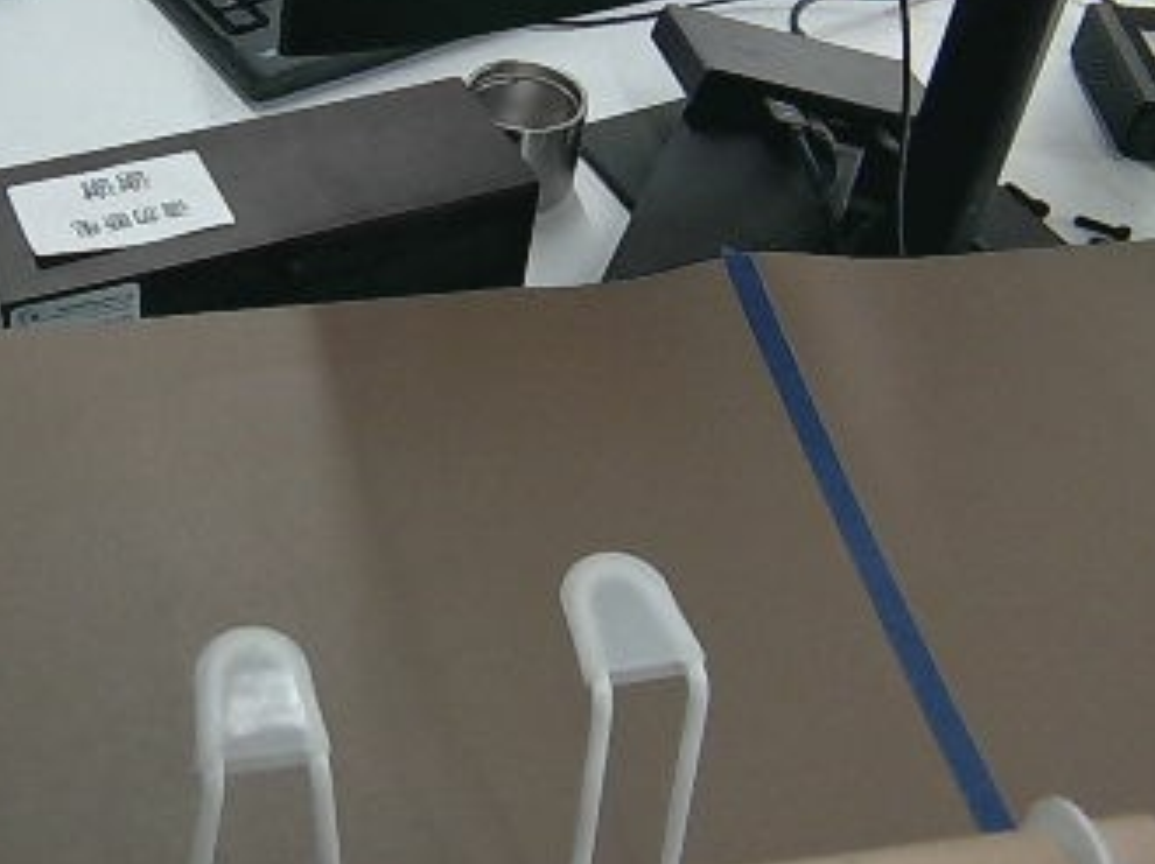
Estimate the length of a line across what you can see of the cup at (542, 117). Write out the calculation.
Actual size ≈ 6.0 cm
Endpoints: (508, 59), (572, 168)
Size in pixels = √((572 - 508)² + (168 - 59)²) = 126 px
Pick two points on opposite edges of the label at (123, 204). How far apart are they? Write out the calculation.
Actual size ≈ 7.8 cm
Endpoints: (22, 227), (214, 185)
Size in pixels = √((214 - 22)² + (227 - 185)²) = 197 px
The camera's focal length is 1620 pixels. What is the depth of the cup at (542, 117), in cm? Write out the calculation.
Depth = focal length · actual size / size in pixels = 1620 · 6.0 / 126 = 77.1 cm
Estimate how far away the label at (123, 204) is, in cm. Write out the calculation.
Depth = focal length · actual size / size in pixels = 1620 · 7.8 / 197 = 64.1 cm
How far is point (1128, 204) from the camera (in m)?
0.790
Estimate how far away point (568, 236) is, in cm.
74.7
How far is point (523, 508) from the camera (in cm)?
49.4
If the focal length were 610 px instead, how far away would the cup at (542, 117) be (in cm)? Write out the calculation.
Depth = focal length · actual size / size in pixels = 610 · 6.0 / 126 = 29.0 cm
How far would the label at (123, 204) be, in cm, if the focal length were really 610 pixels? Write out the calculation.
Depth = focal length · actual size / size in pixels = 610 · 7.8 / 197 = 24.2 cm
